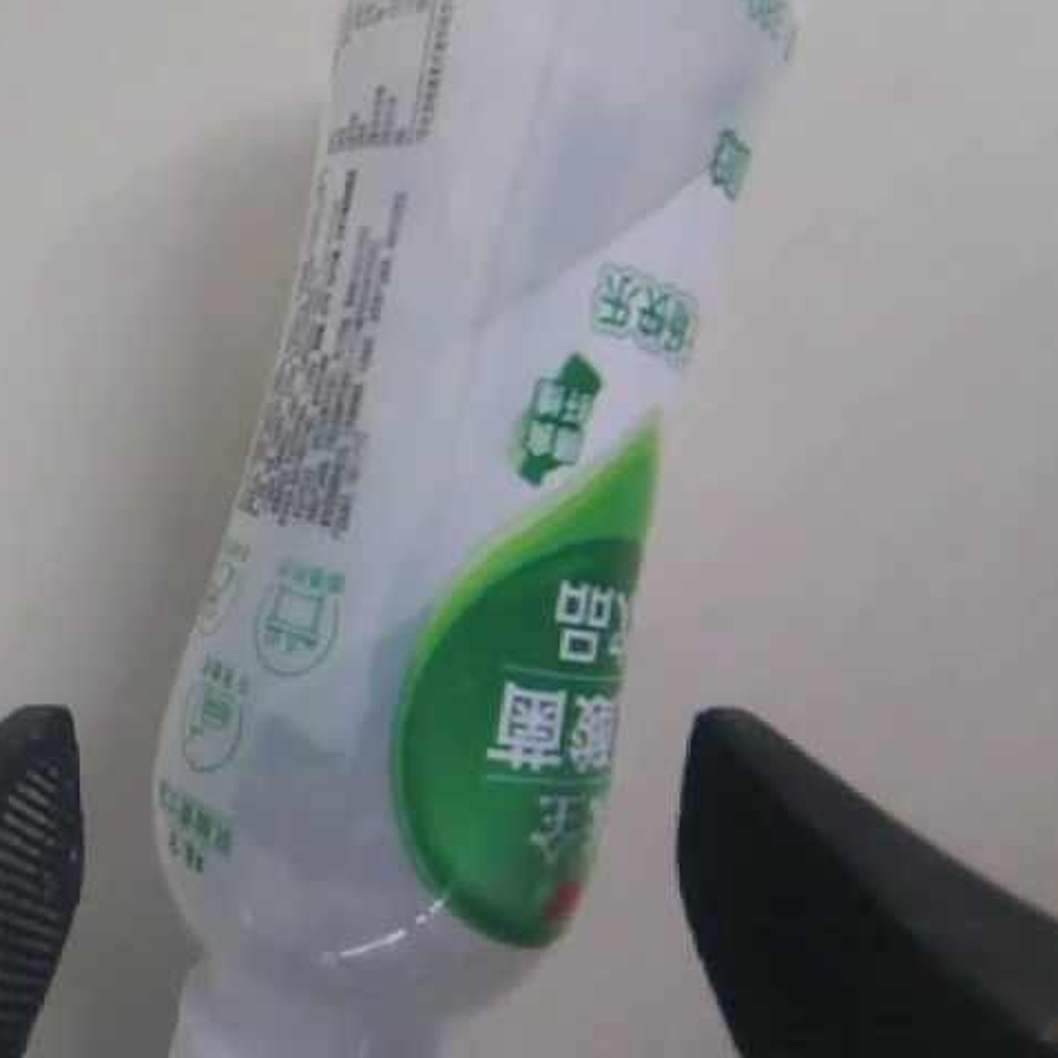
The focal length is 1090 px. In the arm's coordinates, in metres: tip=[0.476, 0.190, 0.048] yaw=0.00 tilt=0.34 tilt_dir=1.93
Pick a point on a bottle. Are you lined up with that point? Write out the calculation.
Bottle: pixel (448, 552)
Spot straight below the gripper: (395, 773)
Gap right in the image: about 0.006 m
Gap up in the image: about 0.026 m
Image right, in the arm's axes = (cos(yaw), sin(yaw)) = (cos(0.00), sin(0.00)) = (1.000, 0.000)
Image up, in the arm's axes = (-sin(yaw), cos(yaw)) = (0.000, 1.000)
Move = gap right * image right + gap up * image up = 0.006 * (1.000, 0.000) + 0.026 * (0.000, 1.000) = (0.006, 0.026) m
Target = tip + move = (0.476, 0.190) + (0.006, 0.026) = (0.482, 0.216) m
Distance to move = sqrt(0.006^2 + 0.026^2) = 0.027 m
Lined up (within 0.02 m)? 0.027 >= 0.02, so no
